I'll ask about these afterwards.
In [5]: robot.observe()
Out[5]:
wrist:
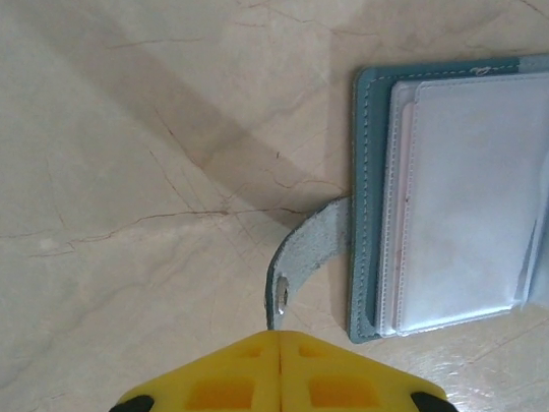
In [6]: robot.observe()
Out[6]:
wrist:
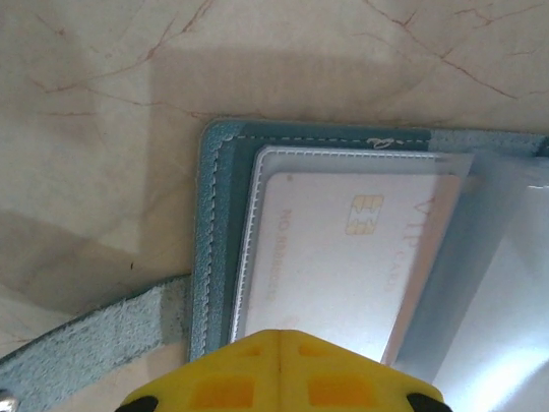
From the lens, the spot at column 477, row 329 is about 11.7 centimeters away.
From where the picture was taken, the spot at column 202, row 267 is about 10.0 centimeters away.
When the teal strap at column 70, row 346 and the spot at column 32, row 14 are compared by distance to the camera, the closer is the spot at column 32, row 14.
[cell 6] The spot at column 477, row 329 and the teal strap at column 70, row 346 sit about 11.1 centimeters from each other.
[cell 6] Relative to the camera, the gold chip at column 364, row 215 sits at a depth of 10.1 centimeters.
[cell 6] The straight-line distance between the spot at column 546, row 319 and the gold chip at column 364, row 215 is 6.7 centimeters.
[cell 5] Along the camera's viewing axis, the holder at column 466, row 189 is 13.5 centimeters out.
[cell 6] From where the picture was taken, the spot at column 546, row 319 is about 11.6 centimeters away.
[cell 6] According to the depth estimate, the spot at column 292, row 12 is 8.0 centimeters from the camera.
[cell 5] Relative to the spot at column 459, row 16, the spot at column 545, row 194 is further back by 2.0 centimeters.
